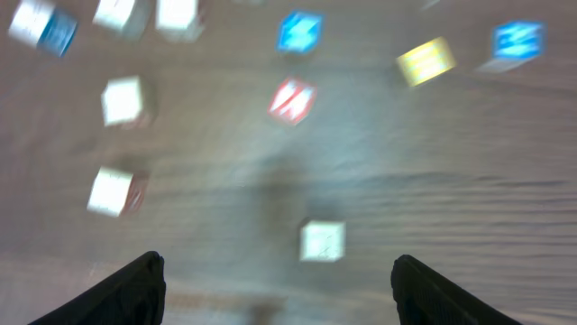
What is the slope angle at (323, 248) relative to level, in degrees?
1
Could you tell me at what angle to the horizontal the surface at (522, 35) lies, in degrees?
6
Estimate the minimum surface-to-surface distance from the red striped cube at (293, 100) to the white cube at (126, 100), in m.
0.109
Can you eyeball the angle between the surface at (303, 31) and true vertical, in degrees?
84
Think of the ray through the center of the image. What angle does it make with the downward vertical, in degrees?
3
